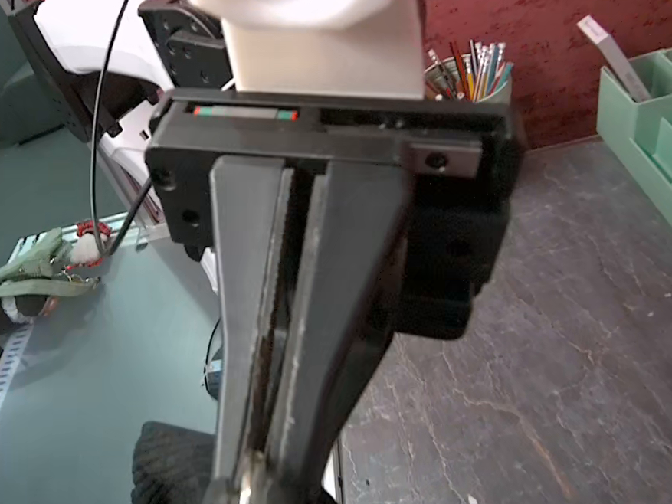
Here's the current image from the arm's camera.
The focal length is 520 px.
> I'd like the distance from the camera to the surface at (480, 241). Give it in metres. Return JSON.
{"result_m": 0.149}
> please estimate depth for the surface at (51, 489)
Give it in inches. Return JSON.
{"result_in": 22.4}
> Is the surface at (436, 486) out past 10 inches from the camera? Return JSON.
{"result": true}
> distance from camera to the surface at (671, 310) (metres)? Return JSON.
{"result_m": 0.576}
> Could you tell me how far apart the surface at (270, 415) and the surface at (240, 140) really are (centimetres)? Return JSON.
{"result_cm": 6.3}
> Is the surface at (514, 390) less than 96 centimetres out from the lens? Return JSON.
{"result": true}
